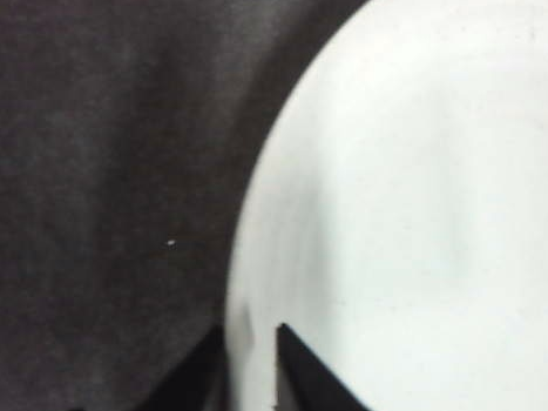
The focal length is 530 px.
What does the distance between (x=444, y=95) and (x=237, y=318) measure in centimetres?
8.7

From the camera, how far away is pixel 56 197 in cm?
13.3

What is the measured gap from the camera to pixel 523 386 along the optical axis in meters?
0.161

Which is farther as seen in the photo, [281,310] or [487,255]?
[487,255]

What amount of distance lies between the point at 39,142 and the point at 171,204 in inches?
1.44

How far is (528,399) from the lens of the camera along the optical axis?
161 mm

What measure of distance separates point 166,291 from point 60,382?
0.034 meters

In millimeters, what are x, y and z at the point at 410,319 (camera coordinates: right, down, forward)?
(38, 32, 151)

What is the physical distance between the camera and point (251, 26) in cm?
15.0

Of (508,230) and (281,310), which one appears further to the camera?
(508,230)

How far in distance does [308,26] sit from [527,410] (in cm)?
13.0

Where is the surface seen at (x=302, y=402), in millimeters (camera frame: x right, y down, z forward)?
(5, 32, 87)

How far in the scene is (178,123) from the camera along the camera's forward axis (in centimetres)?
14.3

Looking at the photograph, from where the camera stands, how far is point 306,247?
0.140 meters

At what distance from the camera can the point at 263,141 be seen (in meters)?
0.150

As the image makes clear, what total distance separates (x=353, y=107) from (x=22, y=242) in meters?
0.092

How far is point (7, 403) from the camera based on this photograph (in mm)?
127

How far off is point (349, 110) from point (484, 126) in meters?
0.044

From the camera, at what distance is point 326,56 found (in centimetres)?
14.0

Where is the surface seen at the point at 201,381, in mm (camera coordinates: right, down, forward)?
(-13, 31, 94)
